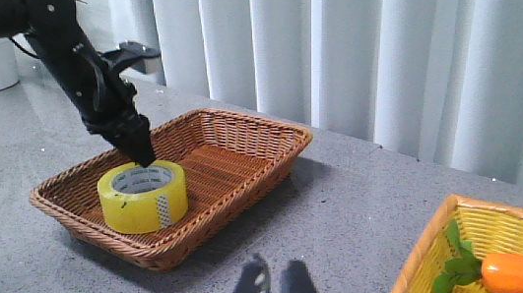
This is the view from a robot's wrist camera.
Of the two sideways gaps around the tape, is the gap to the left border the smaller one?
yes
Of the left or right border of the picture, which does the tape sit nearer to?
left
